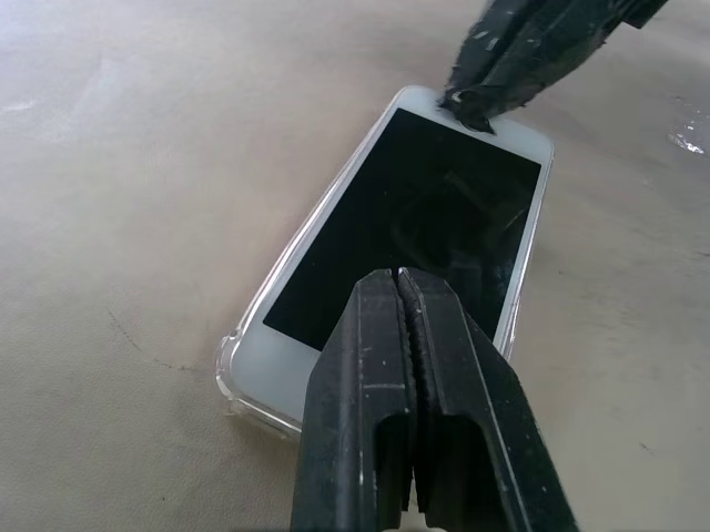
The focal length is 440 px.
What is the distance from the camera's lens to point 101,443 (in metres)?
0.082

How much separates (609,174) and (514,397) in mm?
131

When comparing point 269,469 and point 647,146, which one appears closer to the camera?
point 269,469

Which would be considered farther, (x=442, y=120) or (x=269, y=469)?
(x=442, y=120)

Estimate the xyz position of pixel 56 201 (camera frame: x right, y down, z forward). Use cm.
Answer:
(-7.7, -1.7, 11.1)

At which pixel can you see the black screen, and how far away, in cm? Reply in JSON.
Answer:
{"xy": [413, 212], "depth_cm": 13.0}

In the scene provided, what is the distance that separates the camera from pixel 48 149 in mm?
119

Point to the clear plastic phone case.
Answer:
(234,376)

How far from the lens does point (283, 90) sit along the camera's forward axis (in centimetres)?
15.6

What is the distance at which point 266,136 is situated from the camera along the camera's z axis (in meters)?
0.141

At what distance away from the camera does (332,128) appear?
148mm

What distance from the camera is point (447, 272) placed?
120mm

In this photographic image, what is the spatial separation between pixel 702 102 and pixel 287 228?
20.8 cm

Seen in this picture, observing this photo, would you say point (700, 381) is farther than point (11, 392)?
Yes

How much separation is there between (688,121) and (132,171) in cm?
22.2

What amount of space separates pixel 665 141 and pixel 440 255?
0.127m

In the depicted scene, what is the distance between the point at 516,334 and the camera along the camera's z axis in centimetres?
11.4

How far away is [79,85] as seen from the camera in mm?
136

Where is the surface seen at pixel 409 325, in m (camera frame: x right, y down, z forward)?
(0.009, 0.010, 0.072)
